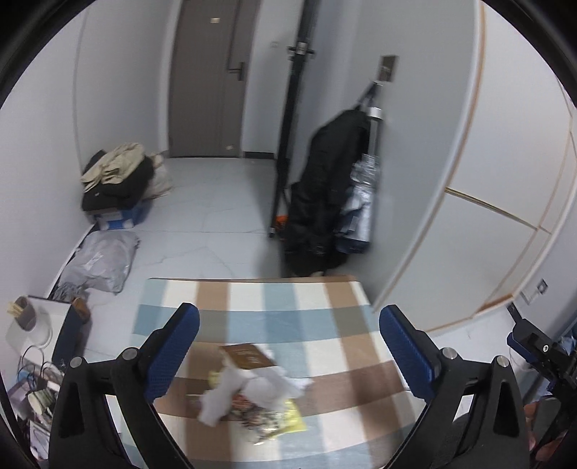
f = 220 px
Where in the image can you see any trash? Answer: column 252, row 393
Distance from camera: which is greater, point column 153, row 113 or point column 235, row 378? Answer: Point column 153, row 113 is farther.
